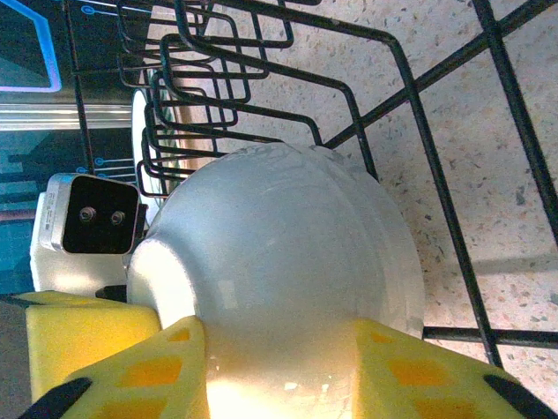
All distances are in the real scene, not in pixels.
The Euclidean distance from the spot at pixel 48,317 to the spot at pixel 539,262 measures 6in.
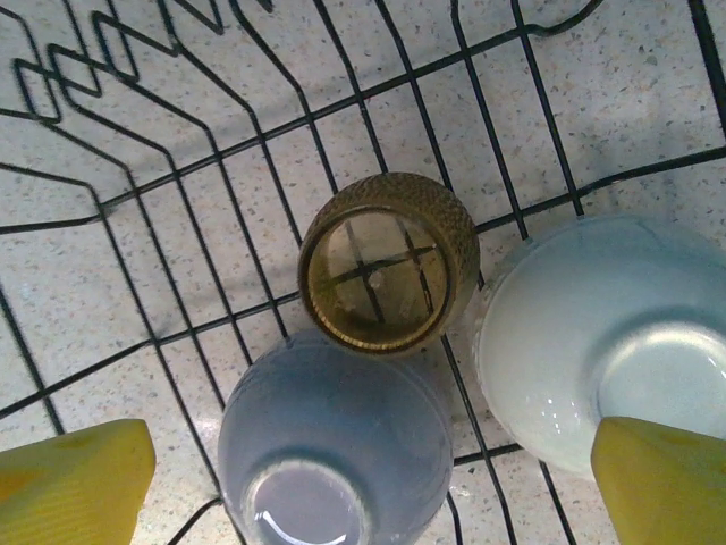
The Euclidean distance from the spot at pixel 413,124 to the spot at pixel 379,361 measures 5in.
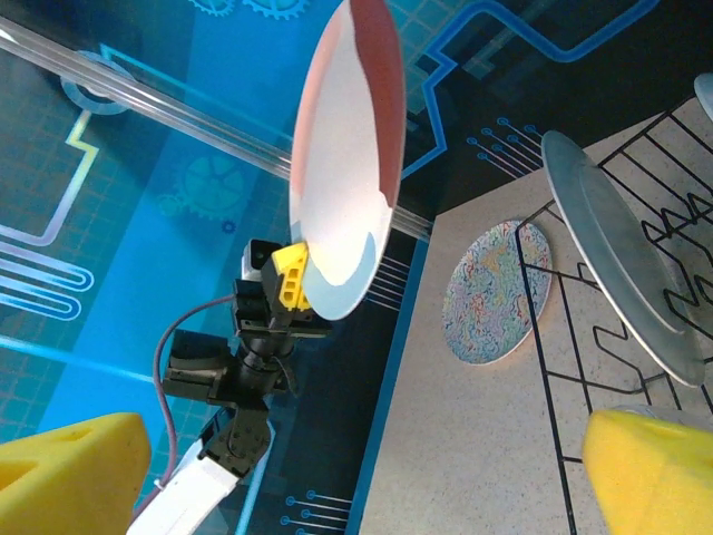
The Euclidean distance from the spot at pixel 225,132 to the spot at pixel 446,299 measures 22in.
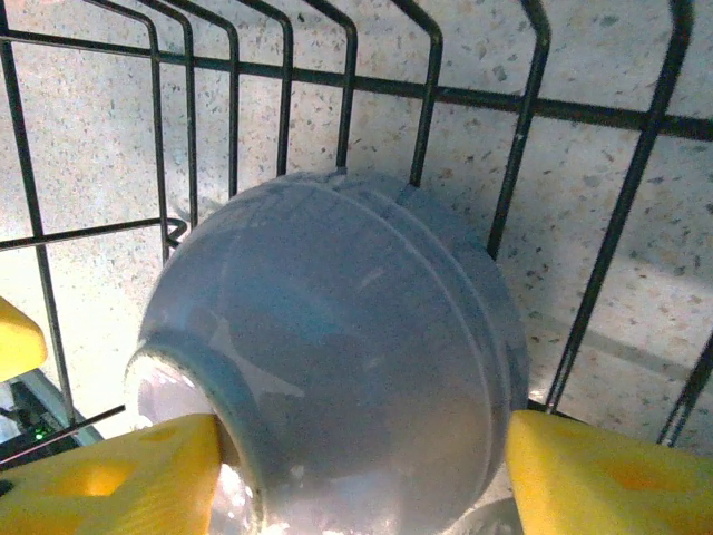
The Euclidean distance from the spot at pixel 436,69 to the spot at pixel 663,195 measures 3in.
